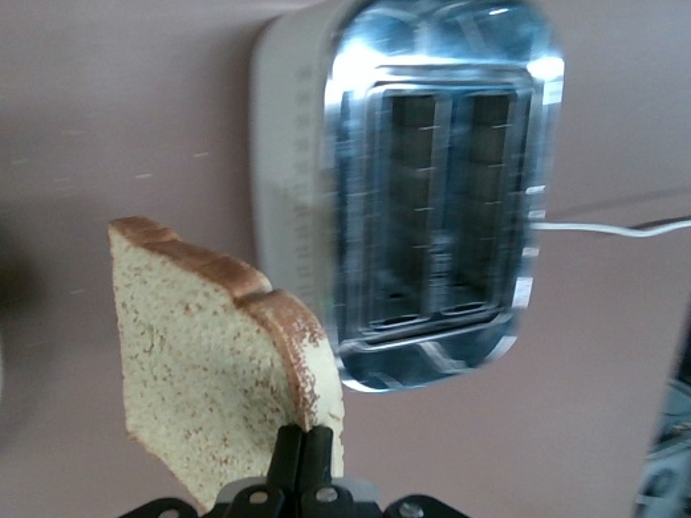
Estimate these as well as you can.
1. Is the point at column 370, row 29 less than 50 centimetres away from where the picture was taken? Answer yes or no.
yes
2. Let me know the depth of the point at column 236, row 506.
approximately 11.3 centimetres
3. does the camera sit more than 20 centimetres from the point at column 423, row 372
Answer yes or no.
yes
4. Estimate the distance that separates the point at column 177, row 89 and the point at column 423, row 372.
approximately 28.3 centimetres
